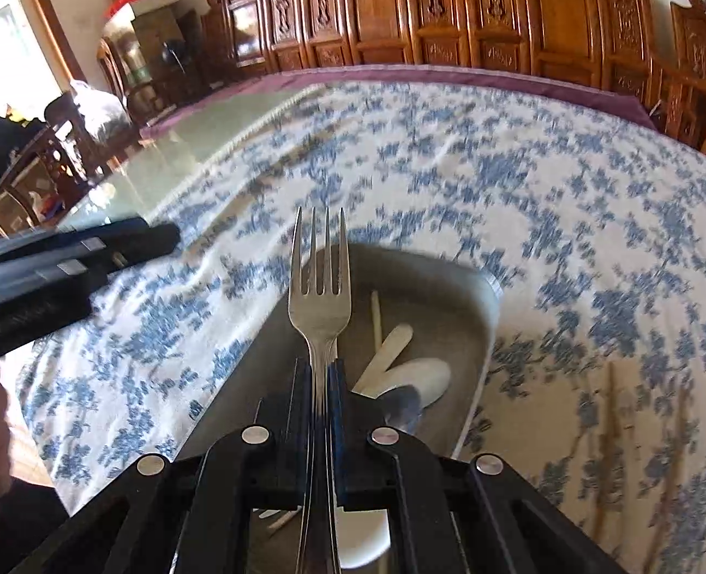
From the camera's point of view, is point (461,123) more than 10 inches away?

yep

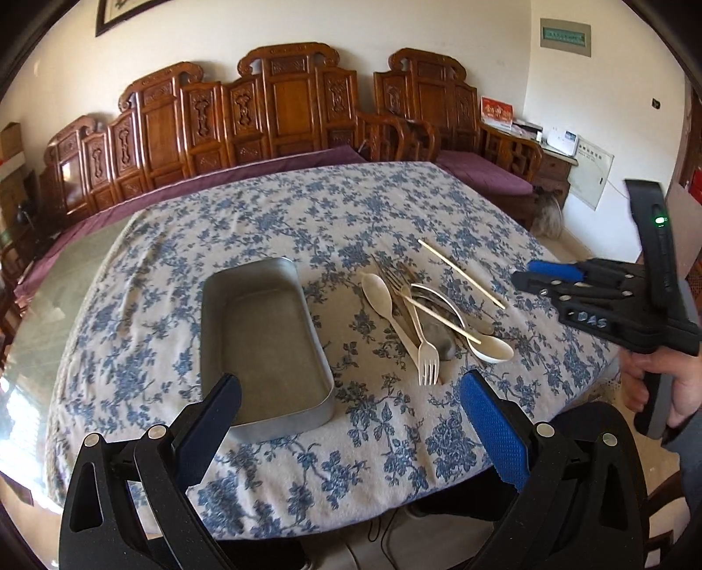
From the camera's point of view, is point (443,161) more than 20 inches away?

yep

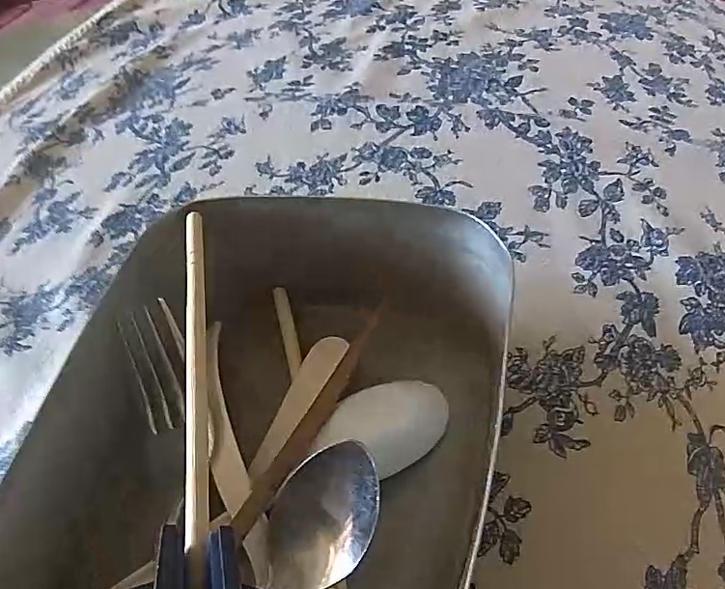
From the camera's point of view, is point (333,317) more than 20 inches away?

nope

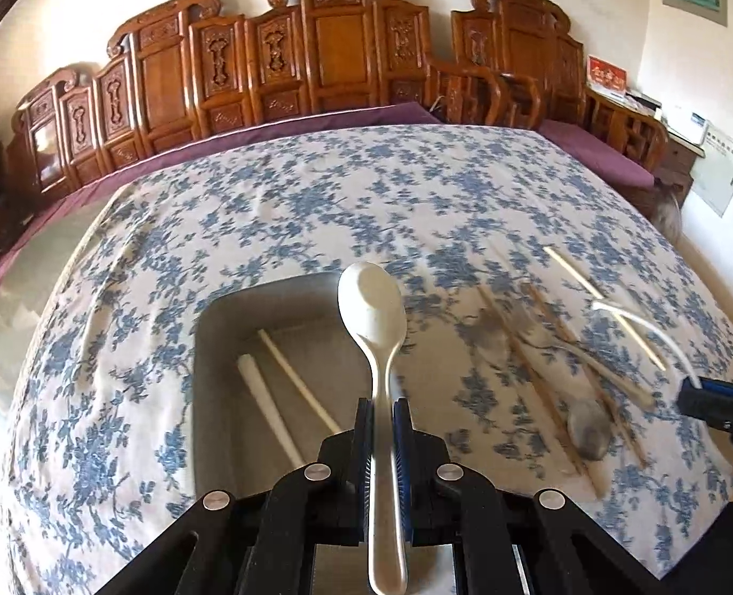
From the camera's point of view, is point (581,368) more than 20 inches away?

nope

